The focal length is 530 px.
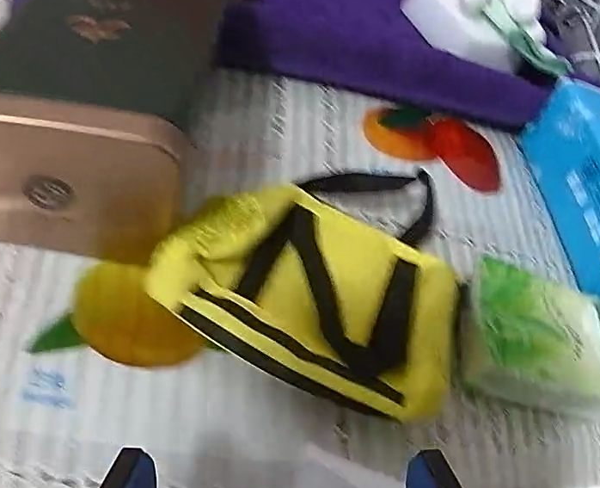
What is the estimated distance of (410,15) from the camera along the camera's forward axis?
1.105 feet

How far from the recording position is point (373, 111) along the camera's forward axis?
270mm

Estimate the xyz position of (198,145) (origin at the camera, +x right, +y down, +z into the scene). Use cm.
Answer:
(-4.3, -4.3, 22.4)

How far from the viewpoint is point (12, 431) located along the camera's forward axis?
0.135m

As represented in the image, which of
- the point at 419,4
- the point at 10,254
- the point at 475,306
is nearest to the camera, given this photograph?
the point at 10,254

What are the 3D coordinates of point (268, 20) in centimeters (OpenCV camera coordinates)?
(-1.4, -10.7, 23.5)

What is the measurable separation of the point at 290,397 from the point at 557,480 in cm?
11.8

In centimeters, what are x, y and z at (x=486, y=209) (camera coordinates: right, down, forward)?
(9.5, -1.9, 25.8)

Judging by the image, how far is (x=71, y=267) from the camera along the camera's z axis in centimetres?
17.4

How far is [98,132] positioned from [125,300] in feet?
0.208

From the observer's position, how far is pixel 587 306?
0.209m

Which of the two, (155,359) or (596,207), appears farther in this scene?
(596,207)

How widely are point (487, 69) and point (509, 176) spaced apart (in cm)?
6.1

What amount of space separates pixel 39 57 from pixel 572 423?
0.808ft

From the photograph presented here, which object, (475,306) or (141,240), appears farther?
(475,306)

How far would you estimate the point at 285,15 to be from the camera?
0.779 ft

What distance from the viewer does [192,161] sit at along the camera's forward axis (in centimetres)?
21.8

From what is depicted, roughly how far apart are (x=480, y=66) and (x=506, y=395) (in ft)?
0.574

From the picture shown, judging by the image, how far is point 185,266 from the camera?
0.529 feet

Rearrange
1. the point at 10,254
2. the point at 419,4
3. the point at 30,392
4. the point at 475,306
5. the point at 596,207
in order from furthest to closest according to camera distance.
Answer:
the point at 419,4 > the point at 596,207 > the point at 475,306 > the point at 10,254 > the point at 30,392

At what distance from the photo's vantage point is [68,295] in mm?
167

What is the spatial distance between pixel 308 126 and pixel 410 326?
11.5 cm

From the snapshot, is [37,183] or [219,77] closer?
[37,183]
